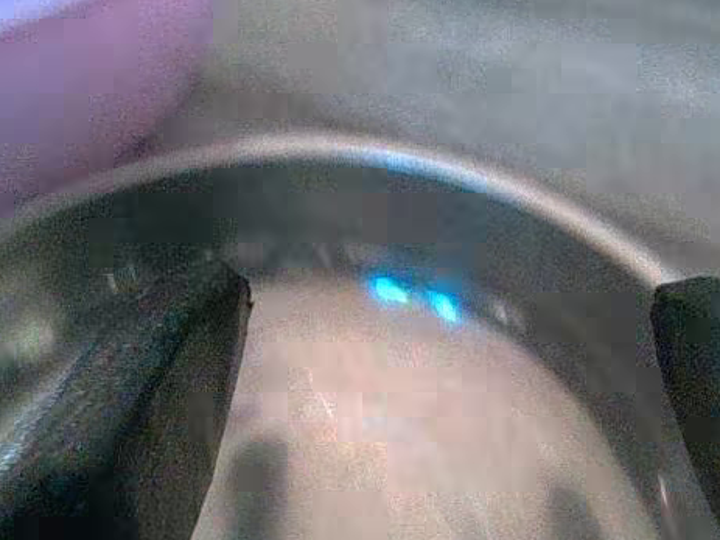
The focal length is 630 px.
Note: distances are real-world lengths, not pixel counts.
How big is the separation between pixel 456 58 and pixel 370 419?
11.9 cm

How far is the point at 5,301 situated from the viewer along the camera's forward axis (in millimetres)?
126

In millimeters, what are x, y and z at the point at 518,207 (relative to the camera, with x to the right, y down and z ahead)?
(32, -12, 123)

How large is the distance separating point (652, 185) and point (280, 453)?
4.41 inches

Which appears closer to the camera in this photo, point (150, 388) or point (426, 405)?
point (150, 388)

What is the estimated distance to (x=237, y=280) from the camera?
3.67 inches

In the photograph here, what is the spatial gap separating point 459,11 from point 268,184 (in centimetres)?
11.4

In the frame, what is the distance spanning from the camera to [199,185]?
0.438 ft

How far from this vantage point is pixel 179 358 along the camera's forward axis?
7.0 centimetres

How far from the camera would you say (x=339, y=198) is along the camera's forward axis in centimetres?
13.4

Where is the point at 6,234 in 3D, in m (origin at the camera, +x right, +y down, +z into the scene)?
(-0.069, -0.007, 0.125)

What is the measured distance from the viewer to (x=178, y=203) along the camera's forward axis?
0.438 feet

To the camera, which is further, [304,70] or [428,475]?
[304,70]

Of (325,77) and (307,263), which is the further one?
(325,77)

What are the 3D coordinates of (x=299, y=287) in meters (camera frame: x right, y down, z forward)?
(-0.013, 0.004, 0.137)

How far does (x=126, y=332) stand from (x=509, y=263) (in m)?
0.079

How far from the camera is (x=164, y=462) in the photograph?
67 mm

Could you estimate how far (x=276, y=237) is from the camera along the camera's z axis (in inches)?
5.42

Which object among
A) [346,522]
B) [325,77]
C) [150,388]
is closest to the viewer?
[150,388]

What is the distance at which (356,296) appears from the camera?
13.7cm

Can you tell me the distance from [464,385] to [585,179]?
6.7 centimetres

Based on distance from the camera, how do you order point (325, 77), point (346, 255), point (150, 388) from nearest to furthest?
point (150, 388), point (346, 255), point (325, 77)

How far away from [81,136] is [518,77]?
0.398 feet
